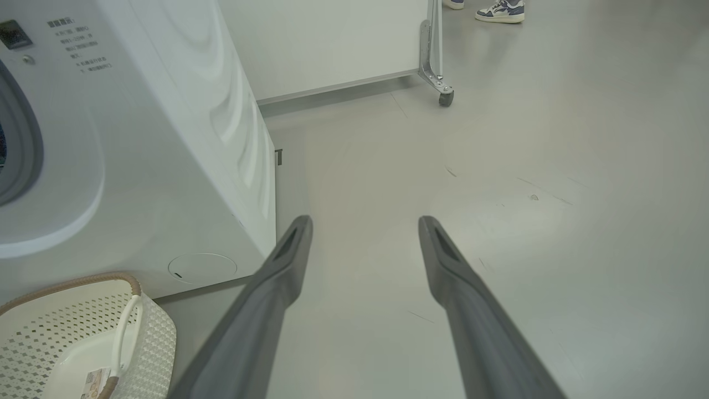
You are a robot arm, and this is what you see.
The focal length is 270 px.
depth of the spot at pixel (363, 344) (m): 0.470
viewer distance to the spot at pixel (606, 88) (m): 0.924
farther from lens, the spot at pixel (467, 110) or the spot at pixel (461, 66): spot at pixel (461, 66)
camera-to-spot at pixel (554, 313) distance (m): 0.457
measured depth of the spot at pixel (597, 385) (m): 0.379
